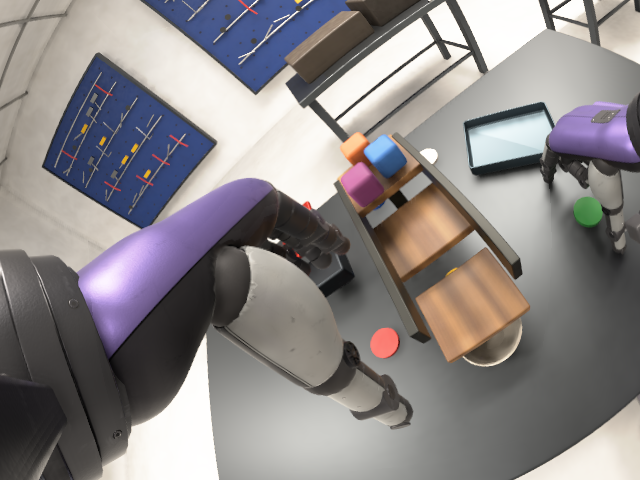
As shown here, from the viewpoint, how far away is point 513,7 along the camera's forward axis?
1.776m

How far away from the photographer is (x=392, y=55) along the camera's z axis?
2.652 meters

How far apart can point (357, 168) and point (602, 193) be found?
0.374 meters

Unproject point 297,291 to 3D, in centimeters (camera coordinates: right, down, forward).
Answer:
(-1.0, 2.4, 13.5)

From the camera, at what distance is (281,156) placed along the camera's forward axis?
304.8 centimetres

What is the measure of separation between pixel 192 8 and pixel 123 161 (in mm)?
2095

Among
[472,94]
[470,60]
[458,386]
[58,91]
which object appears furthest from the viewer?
[58,91]

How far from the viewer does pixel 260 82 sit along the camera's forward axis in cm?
313.2

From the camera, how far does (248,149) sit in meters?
3.848

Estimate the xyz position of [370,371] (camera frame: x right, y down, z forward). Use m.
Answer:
(0.033, 0.087, 0.179)

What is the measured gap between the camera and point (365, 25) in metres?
1.439

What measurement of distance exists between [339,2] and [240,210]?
12.143 feet

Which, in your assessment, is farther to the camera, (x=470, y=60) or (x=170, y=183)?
(x=170, y=183)

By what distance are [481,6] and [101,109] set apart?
454.8 centimetres

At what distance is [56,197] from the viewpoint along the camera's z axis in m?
3.312

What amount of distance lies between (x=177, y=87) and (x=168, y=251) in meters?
3.847

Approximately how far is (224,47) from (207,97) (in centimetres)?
70.3

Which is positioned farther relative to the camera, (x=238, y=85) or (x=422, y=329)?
(x=238, y=85)

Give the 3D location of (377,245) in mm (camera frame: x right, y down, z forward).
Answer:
(88, 8, 444)

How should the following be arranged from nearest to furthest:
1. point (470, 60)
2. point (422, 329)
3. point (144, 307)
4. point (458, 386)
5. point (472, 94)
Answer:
1. point (144, 307)
2. point (422, 329)
3. point (458, 386)
4. point (472, 94)
5. point (470, 60)

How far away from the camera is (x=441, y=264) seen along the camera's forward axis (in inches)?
21.40

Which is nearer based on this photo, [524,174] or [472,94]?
[524,174]

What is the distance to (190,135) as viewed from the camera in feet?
10.950
